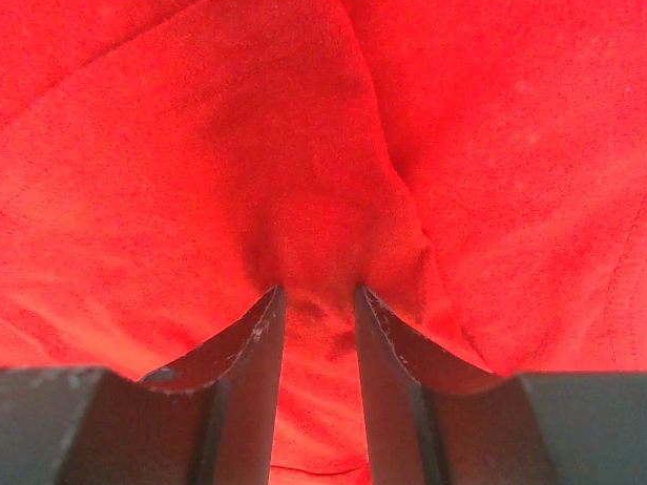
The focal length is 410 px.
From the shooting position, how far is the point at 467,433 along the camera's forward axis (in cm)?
4.6

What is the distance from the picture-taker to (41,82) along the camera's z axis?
4.67 inches

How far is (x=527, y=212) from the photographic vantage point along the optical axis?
129 mm

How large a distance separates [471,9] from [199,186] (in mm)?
91

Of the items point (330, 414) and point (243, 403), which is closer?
point (243, 403)

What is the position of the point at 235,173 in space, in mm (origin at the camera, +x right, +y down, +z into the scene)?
(-27, -21, 128)

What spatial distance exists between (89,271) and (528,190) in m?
0.155

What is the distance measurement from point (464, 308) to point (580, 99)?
3.00 inches

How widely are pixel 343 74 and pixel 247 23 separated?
0.028 meters

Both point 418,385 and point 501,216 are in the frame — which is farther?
point 501,216

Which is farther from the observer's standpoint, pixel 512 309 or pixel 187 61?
pixel 512 309

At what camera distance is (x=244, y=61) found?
111 mm

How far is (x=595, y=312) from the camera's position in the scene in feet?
0.484

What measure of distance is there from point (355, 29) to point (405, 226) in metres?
0.060

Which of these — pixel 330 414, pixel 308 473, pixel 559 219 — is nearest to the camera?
pixel 559 219

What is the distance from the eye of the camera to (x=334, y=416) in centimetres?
18.6

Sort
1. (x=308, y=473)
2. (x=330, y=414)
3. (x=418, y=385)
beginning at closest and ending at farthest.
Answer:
(x=418, y=385) < (x=330, y=414) < (x=308, y=473)

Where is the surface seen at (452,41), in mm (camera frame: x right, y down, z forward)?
(33, -52, 105)

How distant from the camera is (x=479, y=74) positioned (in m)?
0.109

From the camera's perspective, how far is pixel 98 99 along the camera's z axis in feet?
0.391

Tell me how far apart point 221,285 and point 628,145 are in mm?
137

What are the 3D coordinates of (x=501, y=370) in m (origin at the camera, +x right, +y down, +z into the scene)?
(0.072, 0.052, 0.165)

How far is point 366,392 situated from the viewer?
12.0 cm
